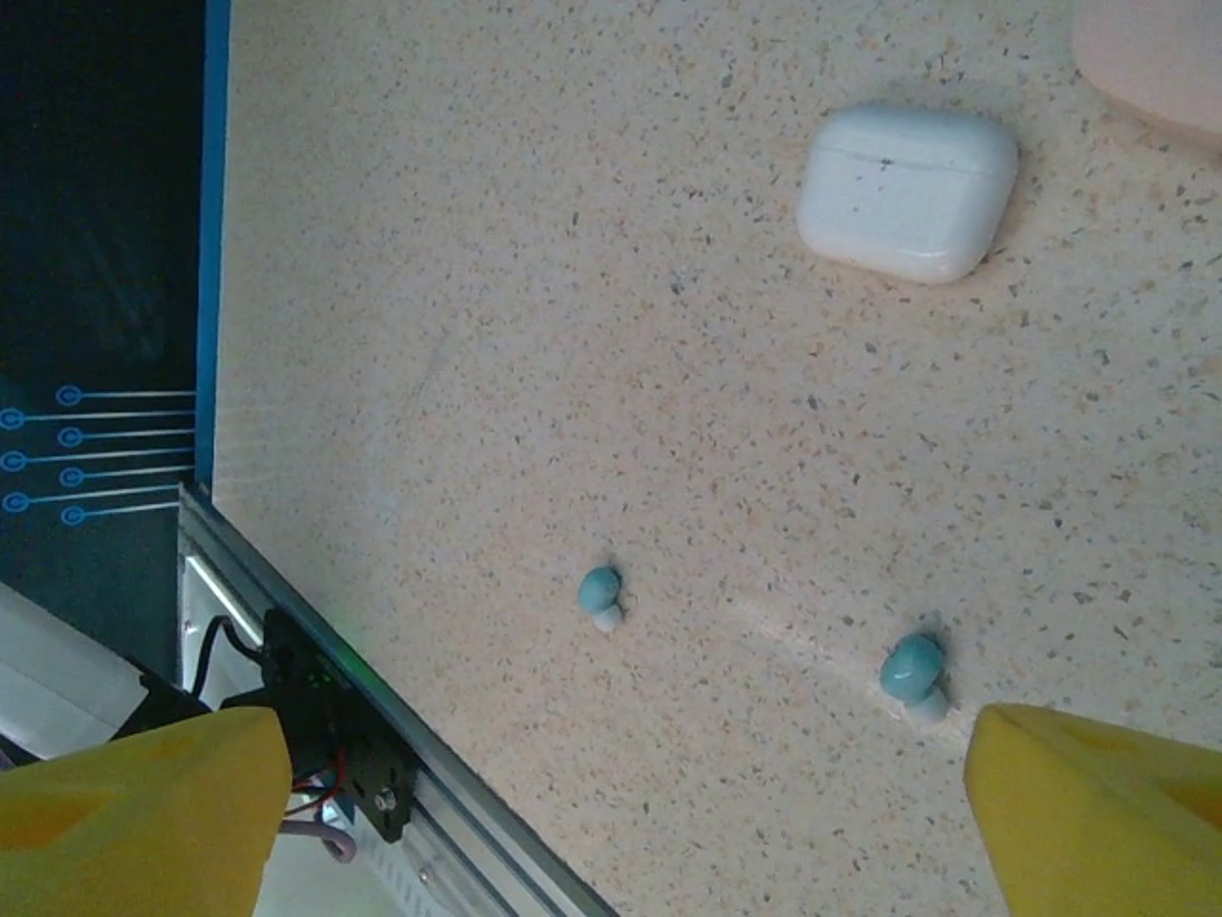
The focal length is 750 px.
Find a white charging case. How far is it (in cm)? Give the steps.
Position in the image: (907, 188)
Endpoints: (808, 164), (1002, 213)
Apparent size = √((1002 - 808)² + (213 - 164)²) = 200 px
Real size ≈ 5.7 cm
Distance from the camera = focal length · real size / apparent size = 750 · 5.7 / 200 = 21.4 cm
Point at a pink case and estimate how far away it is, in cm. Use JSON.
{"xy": [1154, 60], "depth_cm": 16.2}
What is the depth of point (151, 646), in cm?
73.9
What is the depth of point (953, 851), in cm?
23.3
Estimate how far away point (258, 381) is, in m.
0.562
